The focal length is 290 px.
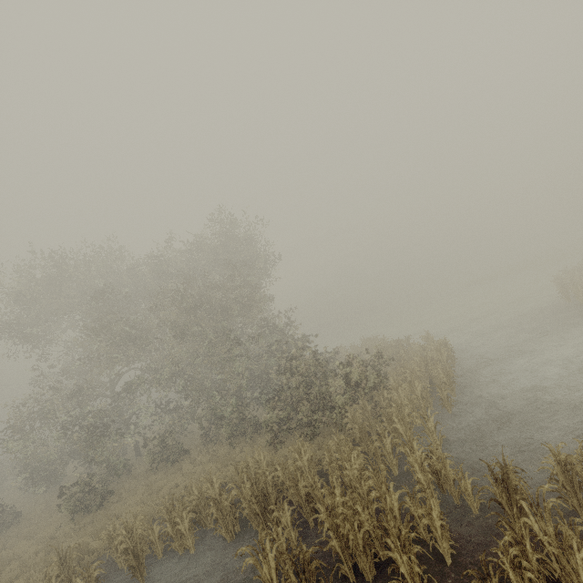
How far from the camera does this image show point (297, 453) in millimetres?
11344

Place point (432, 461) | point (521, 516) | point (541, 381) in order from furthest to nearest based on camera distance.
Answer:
point (541, 381)
point (432, 461)
point (521, 516)

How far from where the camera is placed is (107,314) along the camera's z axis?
20.1 meters

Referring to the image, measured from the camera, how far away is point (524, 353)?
17016 mm

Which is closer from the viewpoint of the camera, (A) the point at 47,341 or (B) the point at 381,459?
(B) the point at 381,459

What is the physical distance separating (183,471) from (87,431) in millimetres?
6257

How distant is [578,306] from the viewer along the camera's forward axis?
71.3ft

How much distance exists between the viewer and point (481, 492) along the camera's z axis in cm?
842

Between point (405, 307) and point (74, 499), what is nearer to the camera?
point (74, 499)

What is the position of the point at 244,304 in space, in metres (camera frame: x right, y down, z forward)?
(-3.30, 0.93, 20.50)

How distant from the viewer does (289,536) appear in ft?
29.0

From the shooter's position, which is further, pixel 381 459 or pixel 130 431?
pixel 130 431

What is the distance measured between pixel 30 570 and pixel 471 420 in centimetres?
2017

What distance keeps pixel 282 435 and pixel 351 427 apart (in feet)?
16.1

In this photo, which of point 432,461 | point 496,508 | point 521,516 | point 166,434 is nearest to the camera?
point 521,516

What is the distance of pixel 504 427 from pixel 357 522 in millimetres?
7529

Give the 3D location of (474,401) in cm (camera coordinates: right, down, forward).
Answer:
(859, 516, 1371)

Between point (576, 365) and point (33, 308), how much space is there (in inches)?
1209

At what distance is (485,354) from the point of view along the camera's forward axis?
19.1 meters

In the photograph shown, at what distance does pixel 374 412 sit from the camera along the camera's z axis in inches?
549

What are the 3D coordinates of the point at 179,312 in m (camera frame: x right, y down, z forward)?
(-7.32, 1.40, 19.11)
